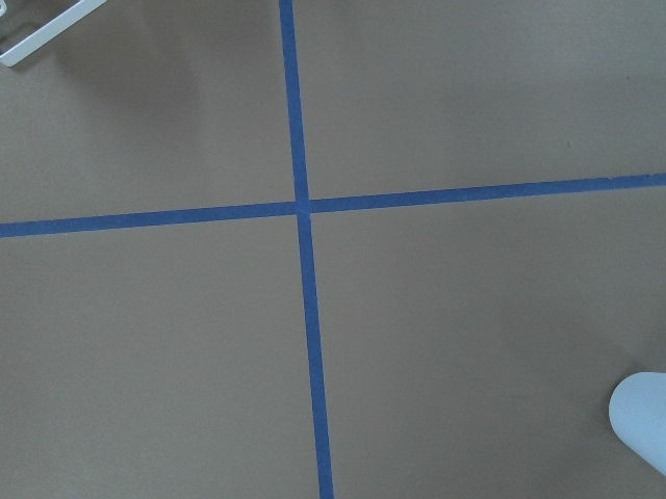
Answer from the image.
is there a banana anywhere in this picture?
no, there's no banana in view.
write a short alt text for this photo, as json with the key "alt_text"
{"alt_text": "crossing blue lines on a grey-brown surface, with pale objects partly visible at two corners"}
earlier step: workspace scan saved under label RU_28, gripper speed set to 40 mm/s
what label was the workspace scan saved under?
the workspace scan was saved under RU_28.
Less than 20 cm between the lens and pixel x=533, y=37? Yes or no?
No
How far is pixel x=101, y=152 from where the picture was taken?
Approx. 35.2 cm
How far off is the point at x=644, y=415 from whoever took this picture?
Approx. 31.3 cm
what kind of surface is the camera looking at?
a flat, plain grey-brown surface
